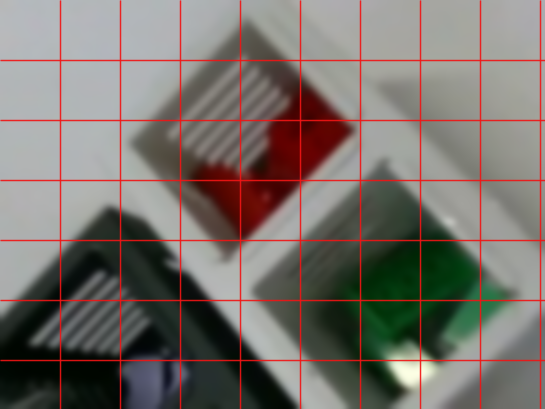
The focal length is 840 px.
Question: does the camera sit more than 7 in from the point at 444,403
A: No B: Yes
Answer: B: Yes

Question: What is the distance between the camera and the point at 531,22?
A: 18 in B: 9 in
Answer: A: 18 in

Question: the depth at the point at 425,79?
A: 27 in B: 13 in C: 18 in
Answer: C: 18 in

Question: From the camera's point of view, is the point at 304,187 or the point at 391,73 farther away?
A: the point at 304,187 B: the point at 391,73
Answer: B: the point at 391,73

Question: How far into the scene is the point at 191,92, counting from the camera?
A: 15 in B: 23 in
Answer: A: 15 in

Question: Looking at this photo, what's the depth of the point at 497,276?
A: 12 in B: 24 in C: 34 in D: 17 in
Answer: A: 12 in

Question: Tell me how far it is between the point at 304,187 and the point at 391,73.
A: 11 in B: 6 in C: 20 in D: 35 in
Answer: B: 6 in

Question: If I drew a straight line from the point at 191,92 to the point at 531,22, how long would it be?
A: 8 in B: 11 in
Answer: A: 8 in

